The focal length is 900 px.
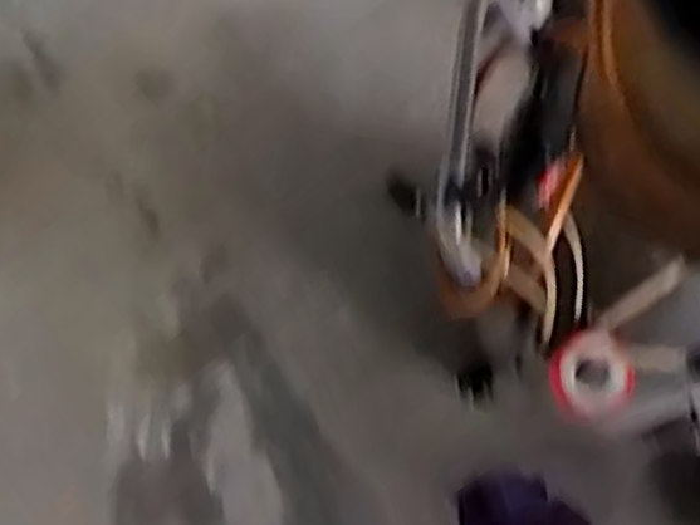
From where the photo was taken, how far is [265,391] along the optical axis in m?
1.581

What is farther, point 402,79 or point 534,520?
point 402,79

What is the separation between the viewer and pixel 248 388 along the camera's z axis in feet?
5.148

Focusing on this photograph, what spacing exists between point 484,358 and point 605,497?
28.6 cm

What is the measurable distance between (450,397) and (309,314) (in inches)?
12.99

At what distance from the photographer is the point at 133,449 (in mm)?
1553

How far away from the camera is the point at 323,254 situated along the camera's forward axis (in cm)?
183.0

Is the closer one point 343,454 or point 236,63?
point 343,454

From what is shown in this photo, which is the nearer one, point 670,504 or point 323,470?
point 670,504

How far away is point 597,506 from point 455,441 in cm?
24.5

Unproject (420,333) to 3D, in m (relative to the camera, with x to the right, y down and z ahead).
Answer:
(0.113, 0.114, 1.441)

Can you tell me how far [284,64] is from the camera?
6.342 feet

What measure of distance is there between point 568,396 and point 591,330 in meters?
0.062

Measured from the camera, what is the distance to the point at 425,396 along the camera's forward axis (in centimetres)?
147.6

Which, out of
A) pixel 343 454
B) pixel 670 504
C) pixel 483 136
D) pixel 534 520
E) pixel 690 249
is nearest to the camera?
pixel 690 249

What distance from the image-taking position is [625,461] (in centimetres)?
140.9

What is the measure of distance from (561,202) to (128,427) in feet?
3.288

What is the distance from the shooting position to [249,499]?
5.084 feet

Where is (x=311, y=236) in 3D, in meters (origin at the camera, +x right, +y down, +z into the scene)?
(-0.079, -0.052, 1.838)

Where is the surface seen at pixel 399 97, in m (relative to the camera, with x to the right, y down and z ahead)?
(0.108, -0.362, 1.977)

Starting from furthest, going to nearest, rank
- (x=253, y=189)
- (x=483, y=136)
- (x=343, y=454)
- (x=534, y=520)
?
(x=253, y=189) > (x=343, y=454) > (x=483, y=136) > (x=534, y=520)

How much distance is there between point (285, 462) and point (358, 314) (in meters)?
0.308

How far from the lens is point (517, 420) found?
1405 mm
